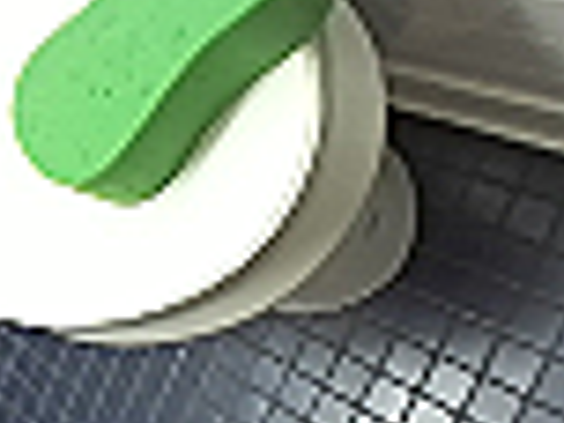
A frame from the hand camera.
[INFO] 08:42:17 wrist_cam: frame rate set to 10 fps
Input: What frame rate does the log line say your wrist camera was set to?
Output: The wrist camera's frame rate was set to 10 fps.
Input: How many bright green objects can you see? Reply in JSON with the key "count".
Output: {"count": 1}
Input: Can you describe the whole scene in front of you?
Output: A smooth, rounded white object that resembles a toilet with its lid down fills the left side, and a green, foam-like piece with rounded edges lies across it at the top. Below and to the right is a dark bluish floor of small square tiles, with light reflecting off some of them. A pale wall or panel with a ledge along its bottom is at the upper right.
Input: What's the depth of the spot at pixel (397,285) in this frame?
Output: About 830 millimeters from the camera.
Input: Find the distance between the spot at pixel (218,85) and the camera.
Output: Around 410 millimeters.
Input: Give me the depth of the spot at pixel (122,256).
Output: That's 452 millimeters.
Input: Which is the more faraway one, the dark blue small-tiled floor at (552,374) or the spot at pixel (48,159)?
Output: The dark blue small-tiled floor at (552,374) is the farther one.
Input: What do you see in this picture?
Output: A rounded white object, which looks like a closed toilet lid, with a bright green foam-like piece on top, stands over a dark floor of small square tiles.
